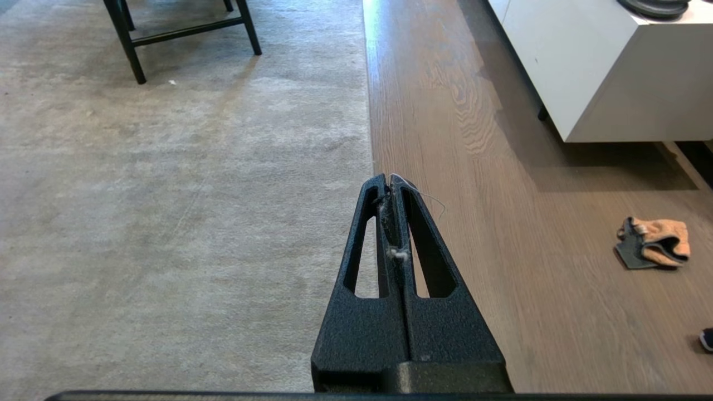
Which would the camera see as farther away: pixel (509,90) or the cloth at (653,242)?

Pixel (509,90) lies farther out.

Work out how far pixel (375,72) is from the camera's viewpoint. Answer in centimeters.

Roughly 123.7cm from the viewpoint.

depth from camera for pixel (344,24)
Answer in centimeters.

It's about 142.6cm away.

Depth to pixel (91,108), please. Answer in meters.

Close to 1.106m.

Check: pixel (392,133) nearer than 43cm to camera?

no

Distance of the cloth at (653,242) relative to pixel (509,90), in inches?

Roughly 24.7in in a straight line.

